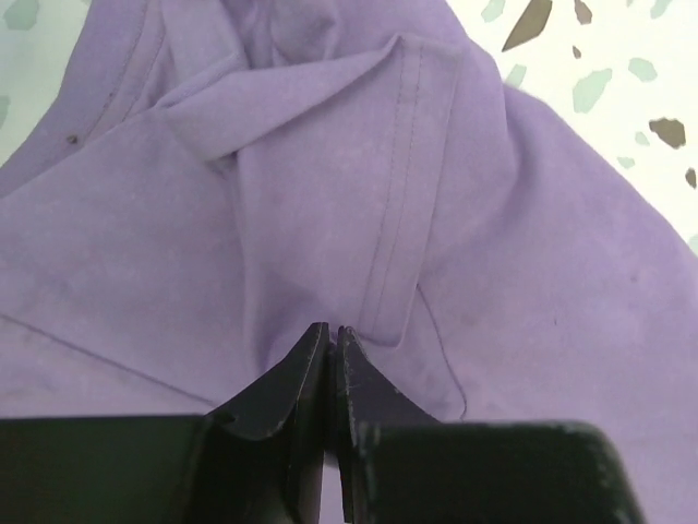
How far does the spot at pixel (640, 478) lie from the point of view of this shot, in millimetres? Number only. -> 208
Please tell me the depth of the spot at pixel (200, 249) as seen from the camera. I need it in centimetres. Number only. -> 16.4
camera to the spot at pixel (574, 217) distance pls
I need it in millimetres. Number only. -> 172
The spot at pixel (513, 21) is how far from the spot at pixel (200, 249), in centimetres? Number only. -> 15.5
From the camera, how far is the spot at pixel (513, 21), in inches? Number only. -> 6.7
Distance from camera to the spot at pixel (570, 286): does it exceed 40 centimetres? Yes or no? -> No
